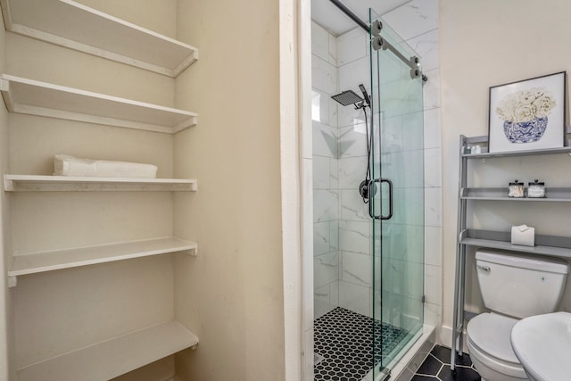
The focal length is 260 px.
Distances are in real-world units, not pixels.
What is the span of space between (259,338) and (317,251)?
4.90ft

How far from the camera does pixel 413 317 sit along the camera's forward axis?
1.91m

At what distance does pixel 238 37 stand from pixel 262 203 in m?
0.68

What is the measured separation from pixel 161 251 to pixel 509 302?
2.00 metres

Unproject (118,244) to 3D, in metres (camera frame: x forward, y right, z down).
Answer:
(1.33, -0.87, 0.28)

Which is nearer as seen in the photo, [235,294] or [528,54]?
[235,294]

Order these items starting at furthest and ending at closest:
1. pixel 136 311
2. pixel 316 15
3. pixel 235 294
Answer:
pixel 316 15
pixel 136 311
pixel 235 294

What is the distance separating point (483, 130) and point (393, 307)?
1340 mm

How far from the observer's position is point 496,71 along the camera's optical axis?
1.72m

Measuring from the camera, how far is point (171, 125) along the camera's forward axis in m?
1.50

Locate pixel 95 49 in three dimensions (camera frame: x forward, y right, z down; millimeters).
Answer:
(1258, -926, -689)

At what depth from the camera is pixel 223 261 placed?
1123 millimetres

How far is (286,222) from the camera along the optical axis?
0.85 m

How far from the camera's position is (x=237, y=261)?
3.44 feet

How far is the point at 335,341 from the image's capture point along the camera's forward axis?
2.04 meters

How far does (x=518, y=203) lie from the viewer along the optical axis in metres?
1.65

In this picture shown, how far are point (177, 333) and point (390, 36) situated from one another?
6.69ft

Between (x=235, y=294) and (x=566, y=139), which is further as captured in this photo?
(x=566, y=139)

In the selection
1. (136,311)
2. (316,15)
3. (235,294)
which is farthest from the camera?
(316,15)

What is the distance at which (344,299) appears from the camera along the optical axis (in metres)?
2.58

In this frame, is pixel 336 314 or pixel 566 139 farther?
pixel 336 314

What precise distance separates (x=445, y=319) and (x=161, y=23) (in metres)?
2.79

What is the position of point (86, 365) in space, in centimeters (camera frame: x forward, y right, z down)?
(113, -87, 77)
